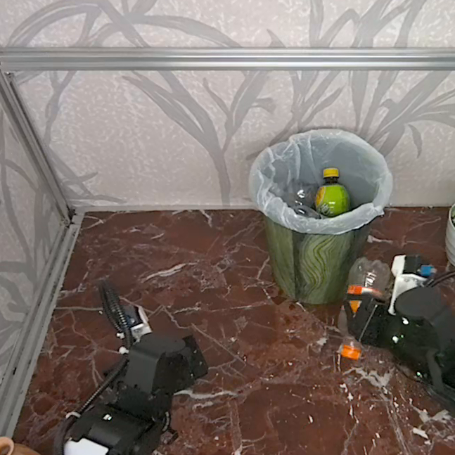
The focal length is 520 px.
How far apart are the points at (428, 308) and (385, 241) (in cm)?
55.7
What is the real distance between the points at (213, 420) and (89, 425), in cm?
35.1
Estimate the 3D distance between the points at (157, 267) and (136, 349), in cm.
51.9
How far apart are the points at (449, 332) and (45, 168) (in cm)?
93.1
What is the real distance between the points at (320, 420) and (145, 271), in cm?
49.6
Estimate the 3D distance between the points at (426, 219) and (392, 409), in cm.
48.8
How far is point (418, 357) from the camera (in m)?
0.670
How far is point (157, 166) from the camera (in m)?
1.175
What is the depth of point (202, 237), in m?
1.189
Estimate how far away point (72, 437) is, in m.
0.569
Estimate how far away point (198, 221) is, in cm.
121.6
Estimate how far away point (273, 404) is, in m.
0.927
